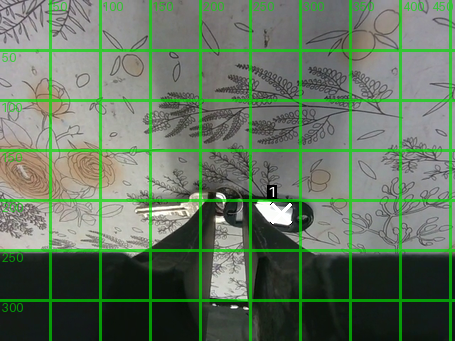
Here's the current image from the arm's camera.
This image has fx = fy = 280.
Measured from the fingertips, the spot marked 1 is 28 mm away.
